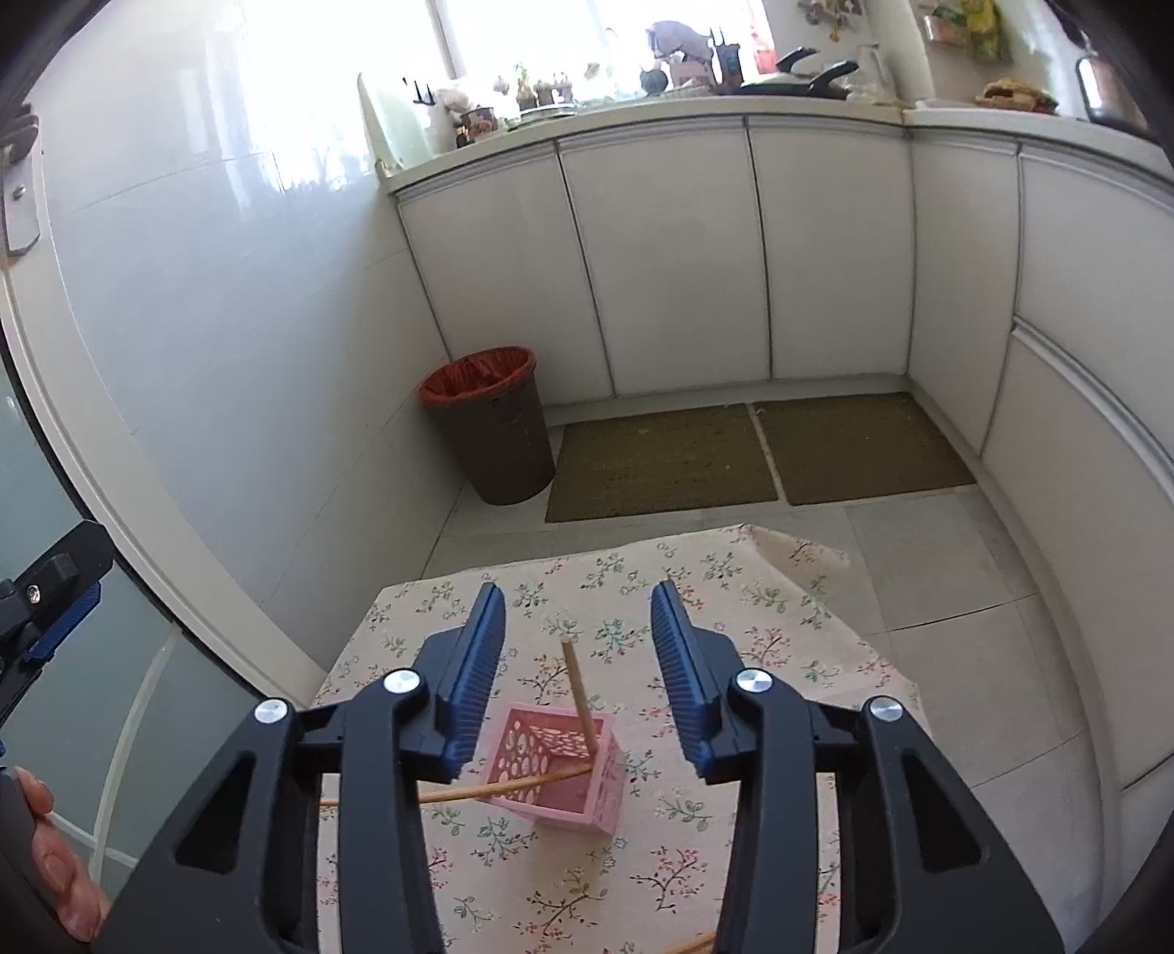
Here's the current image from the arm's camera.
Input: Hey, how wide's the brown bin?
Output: 0.232 m
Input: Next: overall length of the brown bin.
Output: 0.367 m
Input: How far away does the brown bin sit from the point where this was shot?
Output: 0.904 m
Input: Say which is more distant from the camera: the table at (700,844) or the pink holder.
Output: the pink holder
